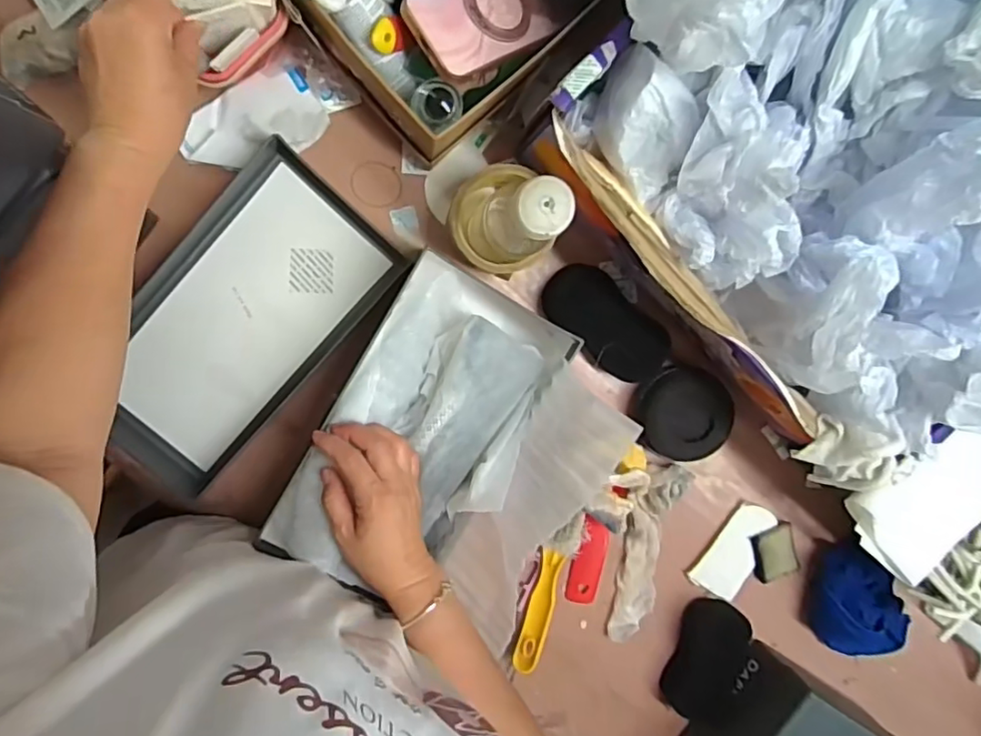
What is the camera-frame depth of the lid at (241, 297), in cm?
55.4
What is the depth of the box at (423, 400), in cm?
53.0
